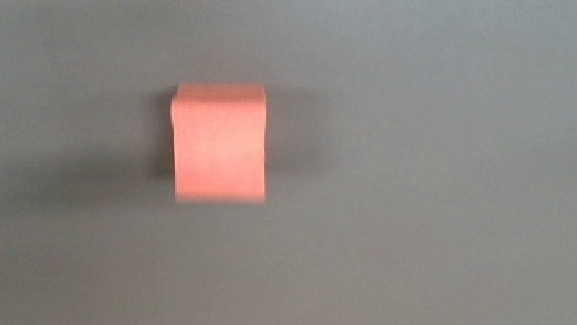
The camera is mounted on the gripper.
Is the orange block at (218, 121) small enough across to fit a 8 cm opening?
yes
